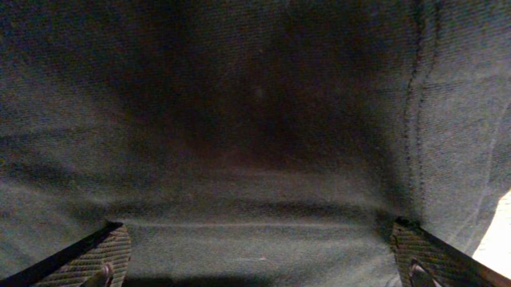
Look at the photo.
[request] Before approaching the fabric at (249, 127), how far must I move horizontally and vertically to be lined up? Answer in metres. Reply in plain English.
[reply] Lining up the fingers on the fabric means moving them 0.001 metres left and 0.045 metres up.
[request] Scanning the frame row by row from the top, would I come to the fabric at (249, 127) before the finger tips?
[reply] Yes.
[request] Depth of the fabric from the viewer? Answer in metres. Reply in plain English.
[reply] From the lens, the fabric is about 0.071 metres away.
